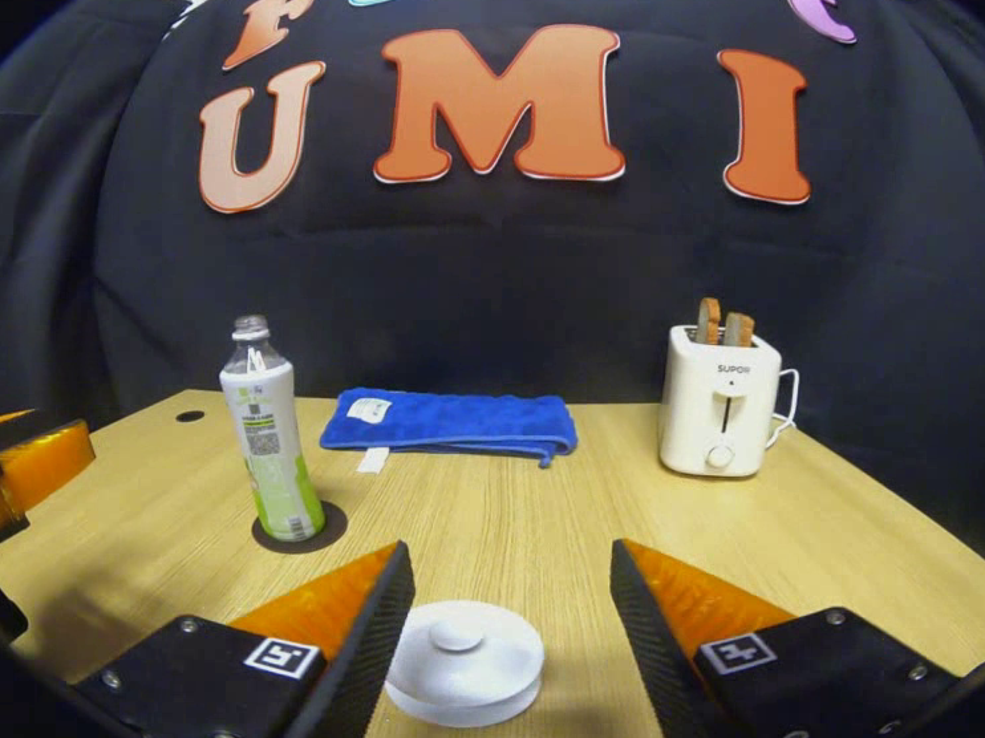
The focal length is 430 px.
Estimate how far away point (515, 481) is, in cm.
44.4
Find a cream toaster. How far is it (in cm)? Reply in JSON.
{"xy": [721, 405], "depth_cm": 40.8}
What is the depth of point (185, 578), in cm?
22.0
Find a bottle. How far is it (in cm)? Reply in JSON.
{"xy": [266, 432], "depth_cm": 27.2}
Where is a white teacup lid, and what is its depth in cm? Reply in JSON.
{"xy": [462, 660], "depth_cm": 14.4}
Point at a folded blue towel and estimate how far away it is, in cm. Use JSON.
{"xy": [446, 421], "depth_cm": 52.9}
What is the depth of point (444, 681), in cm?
13.2
